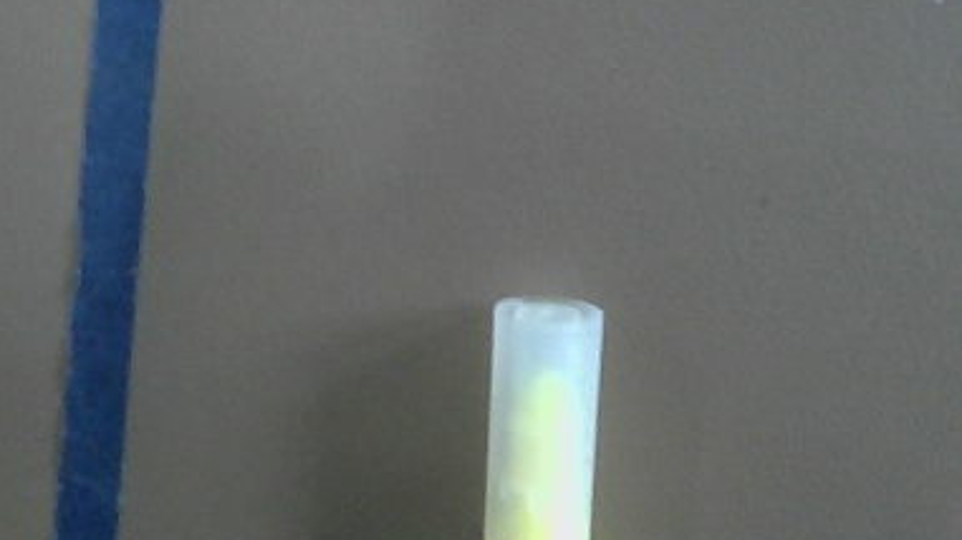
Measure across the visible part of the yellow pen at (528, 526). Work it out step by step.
Real span: about 1.5 cm
Endpoints: (484, 524), (588, 529)
Span in pixels = sqrt((588 - 484)^2 + (529 - 524)^2) = 104 px
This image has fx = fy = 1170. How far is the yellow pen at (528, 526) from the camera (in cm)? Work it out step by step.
Distance from the camera = focal length * real span / span in pixels = 1170 * 1.5 / 104 = 16.9 cm
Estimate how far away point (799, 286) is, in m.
0.173
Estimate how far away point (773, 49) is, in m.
0.169
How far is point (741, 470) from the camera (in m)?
0.177
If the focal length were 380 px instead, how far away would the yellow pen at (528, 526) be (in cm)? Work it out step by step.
Distance from the camera = focal length * real span / span in pixels = 380 * 1.5 / 104 = 5.5 cm
